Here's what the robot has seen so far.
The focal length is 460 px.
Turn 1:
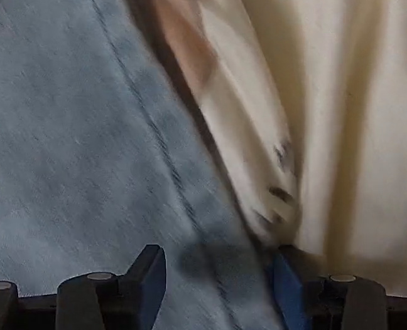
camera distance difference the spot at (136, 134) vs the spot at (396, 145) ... 0.043m
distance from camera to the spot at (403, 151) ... 0.129m
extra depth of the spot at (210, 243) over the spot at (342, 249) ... 0.023m
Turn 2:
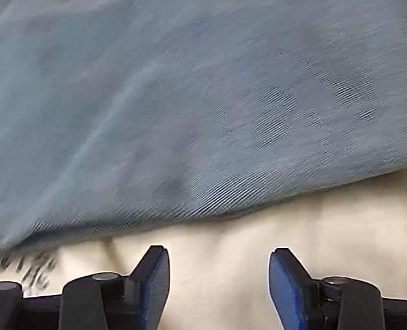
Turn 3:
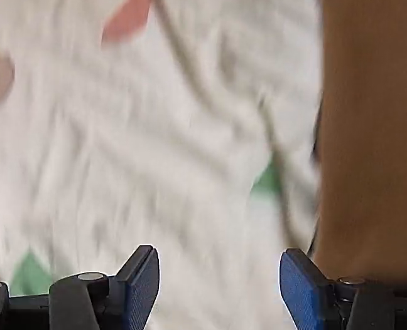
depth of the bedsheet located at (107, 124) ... 0.405m
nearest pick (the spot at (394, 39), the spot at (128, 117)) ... the spot at (394, 39)
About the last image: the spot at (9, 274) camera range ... 0.348m
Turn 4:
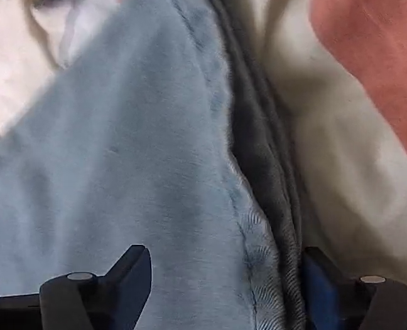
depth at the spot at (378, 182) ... 0.149m
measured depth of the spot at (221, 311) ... 0.182m
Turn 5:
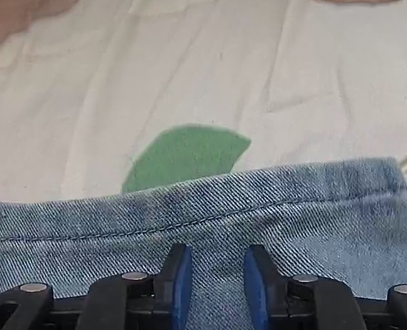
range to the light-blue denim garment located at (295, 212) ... 0.146m
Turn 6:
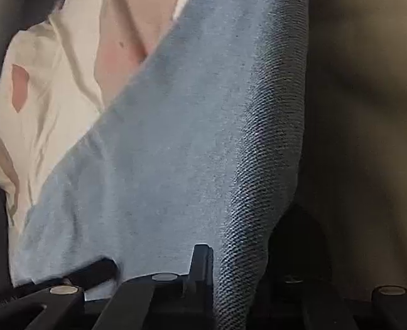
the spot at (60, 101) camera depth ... 0.606m
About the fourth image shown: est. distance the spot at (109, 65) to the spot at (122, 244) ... 0.093m
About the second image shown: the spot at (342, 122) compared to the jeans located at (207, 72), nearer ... the spot at (342, 122)
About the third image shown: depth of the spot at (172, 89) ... 0.411m
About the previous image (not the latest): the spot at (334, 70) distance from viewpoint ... 0.240m
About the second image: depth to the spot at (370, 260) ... 0.176m
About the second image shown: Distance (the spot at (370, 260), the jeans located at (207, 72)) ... 0.139m
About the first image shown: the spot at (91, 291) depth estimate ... 0.092m
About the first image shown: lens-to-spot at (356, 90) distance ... 0.135m
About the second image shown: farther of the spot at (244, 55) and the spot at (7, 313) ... the spot at (244, 55)
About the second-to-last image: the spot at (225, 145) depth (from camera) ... 0.224m
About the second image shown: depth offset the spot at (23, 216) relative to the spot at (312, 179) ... 0.058m
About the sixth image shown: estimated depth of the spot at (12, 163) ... 0.797m
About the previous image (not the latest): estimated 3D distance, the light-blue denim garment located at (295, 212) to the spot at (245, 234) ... 0.017m
